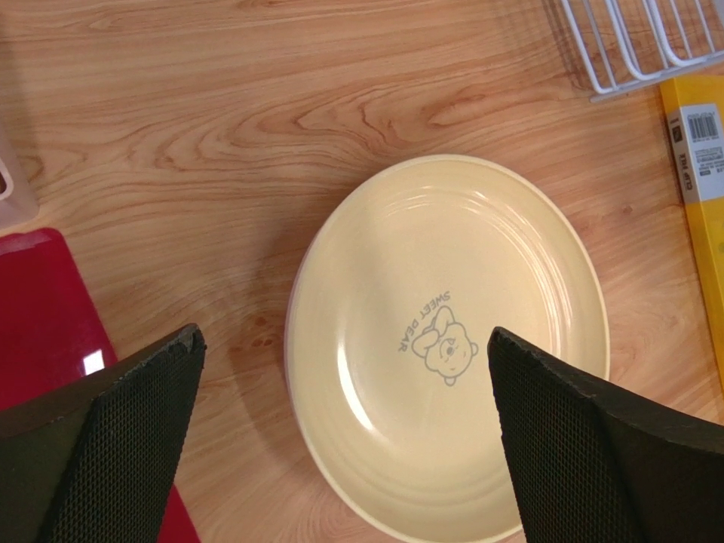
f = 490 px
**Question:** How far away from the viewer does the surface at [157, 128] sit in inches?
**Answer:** 9.4in

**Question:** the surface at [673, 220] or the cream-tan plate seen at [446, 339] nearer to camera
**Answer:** The cream-tan plate seen at [446, 339]

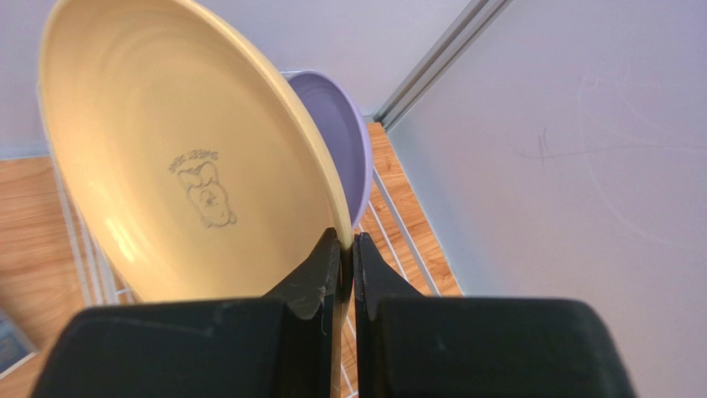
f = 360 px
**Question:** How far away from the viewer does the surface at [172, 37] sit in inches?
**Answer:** 5.8in

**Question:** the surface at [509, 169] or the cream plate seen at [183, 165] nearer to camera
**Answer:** The cream plate seen at [183, 165]

